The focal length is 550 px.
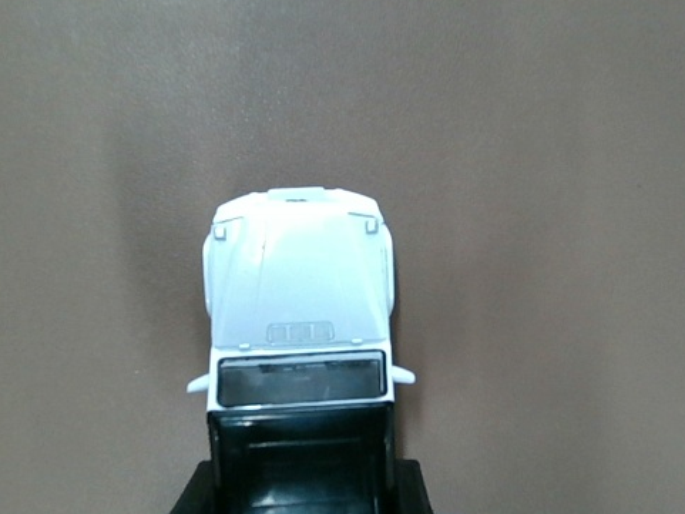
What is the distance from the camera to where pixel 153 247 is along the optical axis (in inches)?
6.70

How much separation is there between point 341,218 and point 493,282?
0.060m

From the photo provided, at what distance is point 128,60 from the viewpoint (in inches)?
6.56

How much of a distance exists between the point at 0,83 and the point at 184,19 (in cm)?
5.8

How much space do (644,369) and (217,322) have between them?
139 millimetres

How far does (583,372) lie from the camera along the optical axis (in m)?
0.179

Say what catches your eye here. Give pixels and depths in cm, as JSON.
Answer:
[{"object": "white hood", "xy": [298, 289], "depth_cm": 14.3}]

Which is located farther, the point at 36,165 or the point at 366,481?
the point at 36,165

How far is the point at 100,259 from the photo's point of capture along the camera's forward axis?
17.0 cm

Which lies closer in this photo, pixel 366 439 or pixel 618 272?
pixel 366 439

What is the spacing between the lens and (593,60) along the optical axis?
0.173 metres

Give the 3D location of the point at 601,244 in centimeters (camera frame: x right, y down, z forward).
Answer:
(8.3, -0.4, 17.7)

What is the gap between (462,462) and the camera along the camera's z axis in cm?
17.9

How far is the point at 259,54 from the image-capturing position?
0.552ft

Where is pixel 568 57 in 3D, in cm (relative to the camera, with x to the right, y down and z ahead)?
(7.0, -6.2, 17.3)

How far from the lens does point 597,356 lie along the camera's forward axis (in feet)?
0.587

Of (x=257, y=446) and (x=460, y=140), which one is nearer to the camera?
(x=257, y=446)

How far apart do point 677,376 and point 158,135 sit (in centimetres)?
18.4
